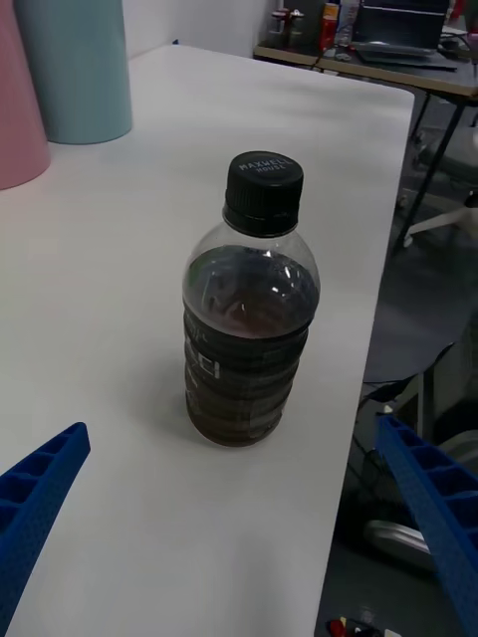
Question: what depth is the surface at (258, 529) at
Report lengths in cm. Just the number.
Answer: 23.0

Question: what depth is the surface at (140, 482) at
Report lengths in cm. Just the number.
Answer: 24.3

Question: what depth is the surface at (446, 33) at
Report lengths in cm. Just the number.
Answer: 179.8

